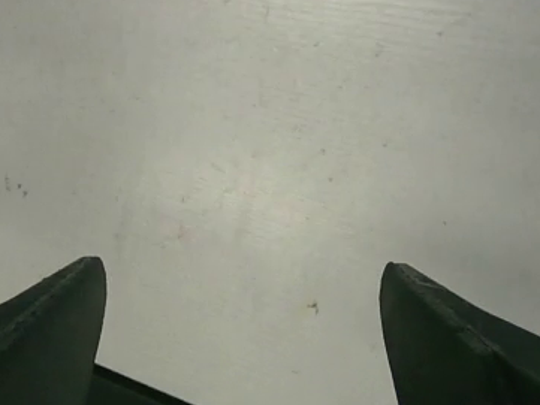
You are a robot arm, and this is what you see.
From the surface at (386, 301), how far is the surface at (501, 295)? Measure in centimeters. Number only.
23.6
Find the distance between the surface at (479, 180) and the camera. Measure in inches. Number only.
13.4
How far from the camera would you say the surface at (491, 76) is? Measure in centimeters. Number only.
32.8
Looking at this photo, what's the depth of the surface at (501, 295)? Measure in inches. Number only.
13.8
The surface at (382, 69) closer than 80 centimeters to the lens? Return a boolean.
True
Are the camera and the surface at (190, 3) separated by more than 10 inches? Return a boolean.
True
